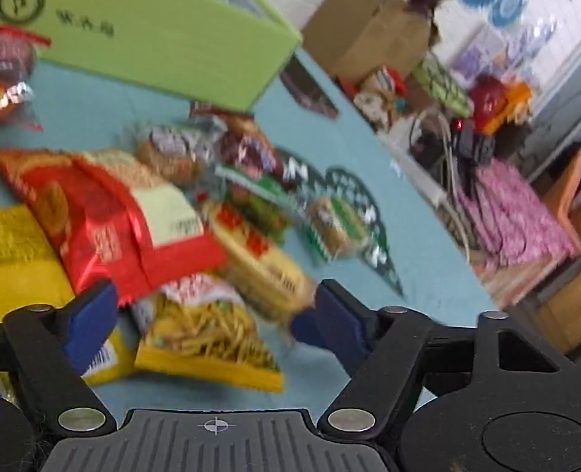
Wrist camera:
> Could you work out the distance between the surface at (x=243, y=164) and the surface at (x=17, y=185) (centimeters)? No need to be exact.
16
> Could you work out the distance between the surface at (x=292, y=141) and the surface at (x=169, y=339) (centimeters)? No need to be exact.
30
> Could you work out the distance between the surface at (x=115, y=239) and the surface at (x=557, y=88) (centimeters)? No need to be exact.
245
> Tell me the distance from the camera to the surface at (x=557, y=88). Answer in centimeters. No need to be exact.
199
> closer one? the surface at (x=169, y=339) / the surface at (x=243, y=164)
surface at (x=169, y=339)
> the surface at (x=292, y=141) further than 20 cm from cam
yes
> please estimate depth for the surface at (x=115, y=239)
Answer in centimeters. No need to be exact.
18
> Is the surface at (x=17, y=185) or is the surface at (x=529, y=293) the farther one from the camera?
surface at (x=529, y=293)
